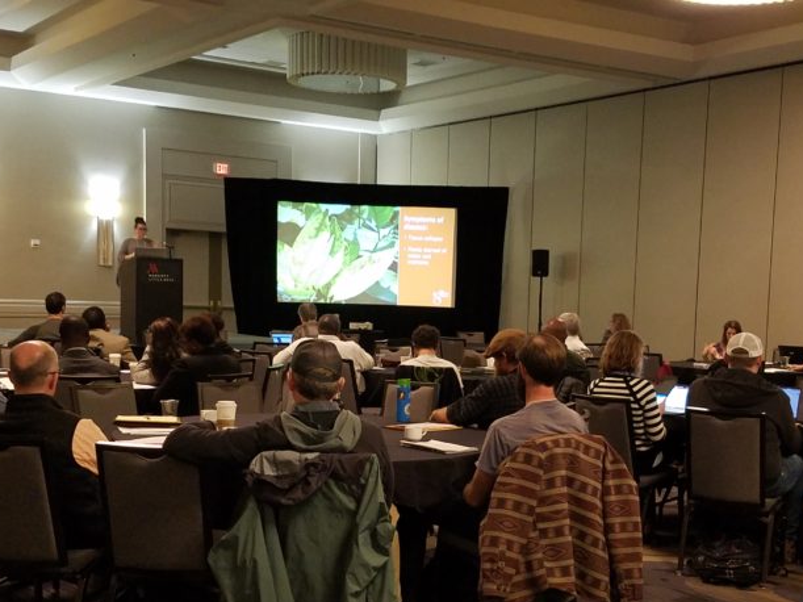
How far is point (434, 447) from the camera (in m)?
4.547
